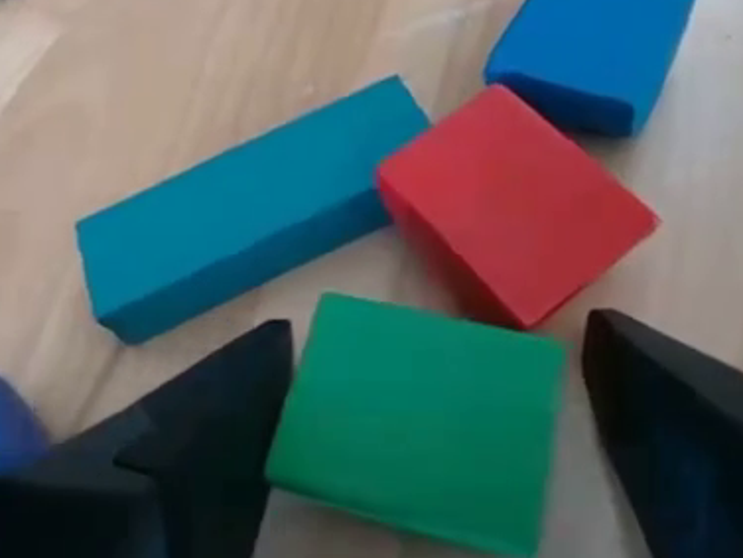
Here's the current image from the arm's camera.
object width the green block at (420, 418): 3.4 cm
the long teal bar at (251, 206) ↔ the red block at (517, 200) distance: 4.5 cm
